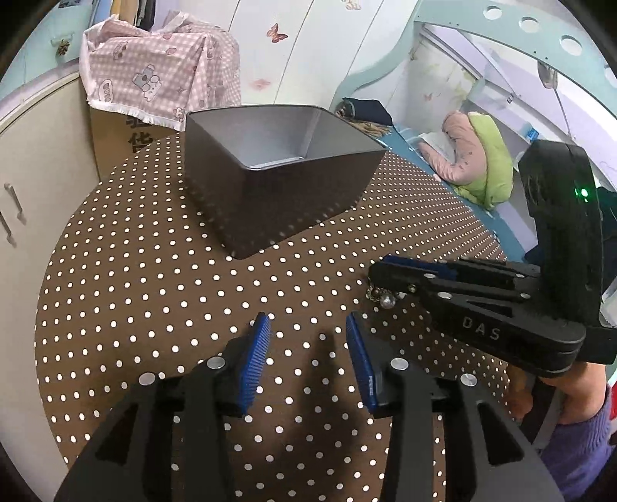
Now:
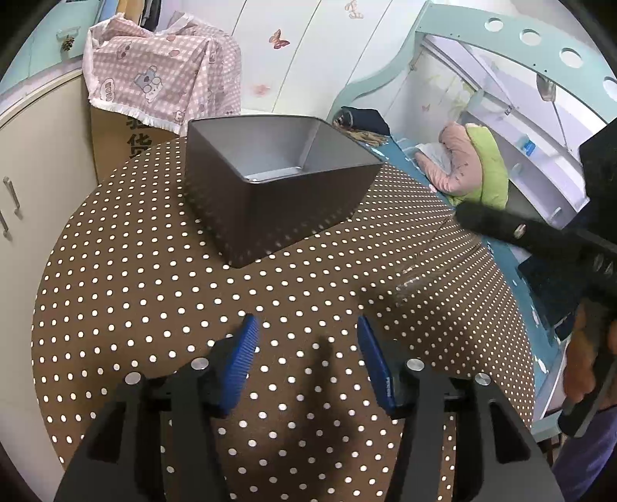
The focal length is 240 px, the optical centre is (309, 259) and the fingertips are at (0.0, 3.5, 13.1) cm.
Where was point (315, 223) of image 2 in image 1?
[319, 211]
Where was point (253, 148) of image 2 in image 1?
[253, 137]
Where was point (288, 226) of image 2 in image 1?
[291, 216]
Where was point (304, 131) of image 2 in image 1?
[305, 119]
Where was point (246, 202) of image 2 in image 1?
[248, 191]
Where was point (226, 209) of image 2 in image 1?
[227, 199]
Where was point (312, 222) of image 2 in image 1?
[316, 211]
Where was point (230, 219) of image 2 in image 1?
[232, 209]
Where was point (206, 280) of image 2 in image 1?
[209, 273]
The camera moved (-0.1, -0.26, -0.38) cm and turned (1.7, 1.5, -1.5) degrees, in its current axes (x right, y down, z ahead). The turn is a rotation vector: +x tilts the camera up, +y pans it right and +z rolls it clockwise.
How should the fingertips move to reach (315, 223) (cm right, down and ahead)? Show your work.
Same point in image 1: (319, 211)
Lens distortion: small
With the camera's turn undone = (319, 211) rotated by (-1.7, -1.5, 1.5) degrees = (314, 219)
Shift in y = 219 - 223 = -4 px, too small to triangulate
Depth ~ 18.8 cm
Right of the camera = (x - centre x) * depth / focal length = (315 - 309) * 18.8 / 240 = 0.5 cm
Down from the camera = (y - centre y) * depth / focal length = (223 - 259) * 18.8 / 240 = -2.8 cm
Offset = (right, down, depth) - fingertips = (0.5, -2.8, 18.8) - (0.0, 3.5, 13.1) = (0.5, -6.3, 5.7) cm
Between the fingers? no
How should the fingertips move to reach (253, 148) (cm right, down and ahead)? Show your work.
Same point in image 1: (253, 137)
Lens distortion: too large to triangulate
Depth ~ 19.9 cm
Right of the camera ~ -5.2 cm
Down from the camera ~ -10.3 cm
Offset = (right, down, depth) - fingertips = (-5.2, -10.3, 19.9) - (0.0, 3.5, 13.1) = (-5.2, -13.8, 6.8) cm
Between the fingers? no
